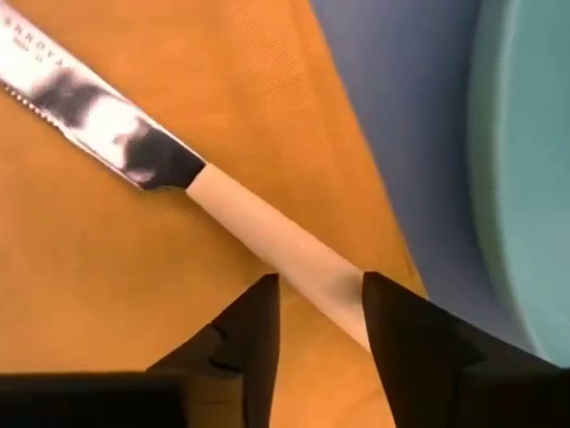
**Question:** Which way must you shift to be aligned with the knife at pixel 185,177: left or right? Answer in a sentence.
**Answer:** To center on the knife at pixel 185,177, the arm must translate left.

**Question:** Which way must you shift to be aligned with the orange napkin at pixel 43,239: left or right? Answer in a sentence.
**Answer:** To center on the orange napkin at pixel 43,239, the arm must translate left.

